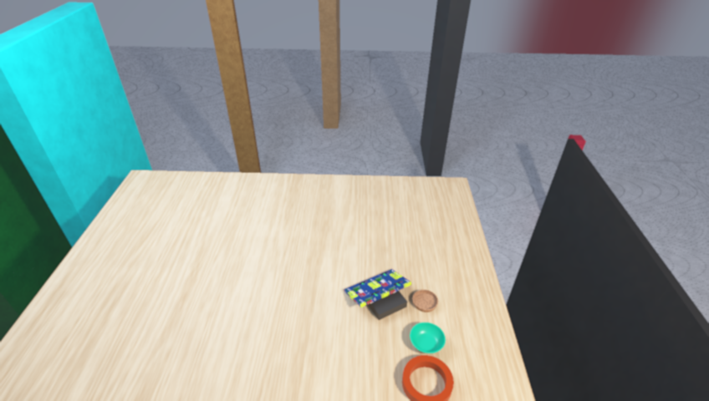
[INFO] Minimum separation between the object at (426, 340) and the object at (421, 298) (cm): 4.4
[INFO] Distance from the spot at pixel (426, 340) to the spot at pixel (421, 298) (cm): 12.1
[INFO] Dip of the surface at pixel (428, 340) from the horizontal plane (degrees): 1
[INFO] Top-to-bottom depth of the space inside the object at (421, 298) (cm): 1.0
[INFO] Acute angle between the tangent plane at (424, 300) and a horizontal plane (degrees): 0
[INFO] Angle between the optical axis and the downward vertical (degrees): 51
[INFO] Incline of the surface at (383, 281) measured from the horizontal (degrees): 22
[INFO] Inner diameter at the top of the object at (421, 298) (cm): 6.0
